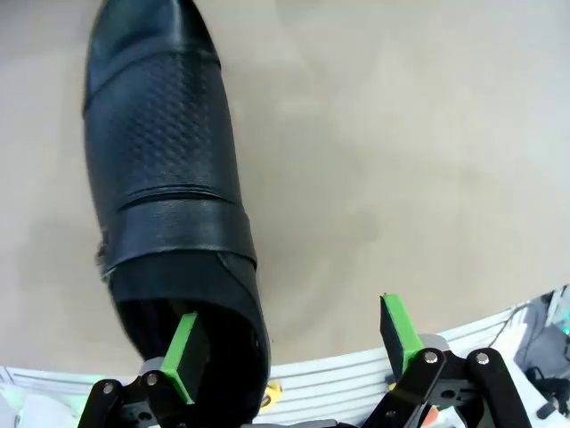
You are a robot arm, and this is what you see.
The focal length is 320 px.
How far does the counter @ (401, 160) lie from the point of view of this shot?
Measured from the camera, the counter @ (401, 160) is 0.222 meters away.
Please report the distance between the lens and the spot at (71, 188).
From the lens, the spot at (71, 188) is about 0.185 meters away.
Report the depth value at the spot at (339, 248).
The depth of the spot at (339, 248) is 0.235 meters.
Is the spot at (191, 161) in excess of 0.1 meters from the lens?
Yes
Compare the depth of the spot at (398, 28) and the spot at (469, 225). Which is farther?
Out of the spot at (398, 28) and the spot at (469, 225), the one further from the camera is the spot at (469, 225).
